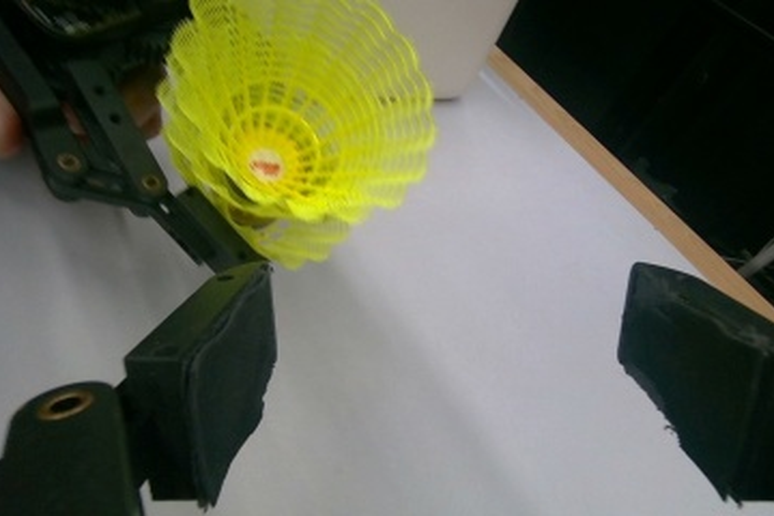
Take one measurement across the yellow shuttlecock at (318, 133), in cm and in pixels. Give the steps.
Actual span ≈ 8.9 cm
Opposite edges: (166, 133), (433, 133)
Span in pixels = 433 − 166 = 267 px
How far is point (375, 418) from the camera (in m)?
0.22
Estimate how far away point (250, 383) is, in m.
0.08
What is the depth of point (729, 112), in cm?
142.5
